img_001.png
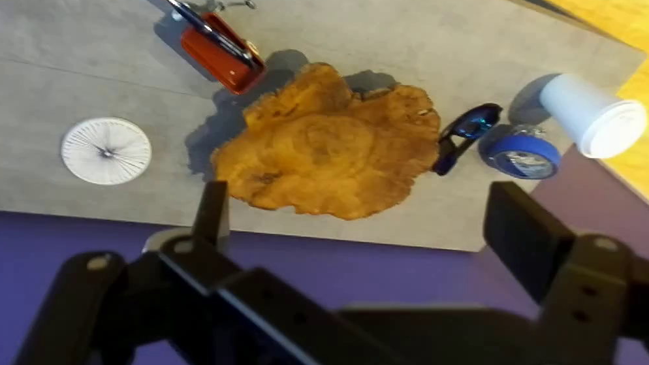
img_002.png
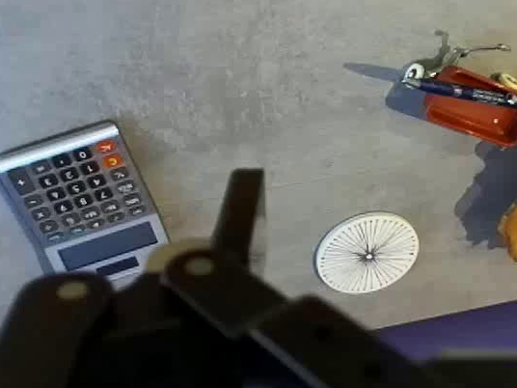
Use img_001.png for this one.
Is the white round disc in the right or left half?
Left.
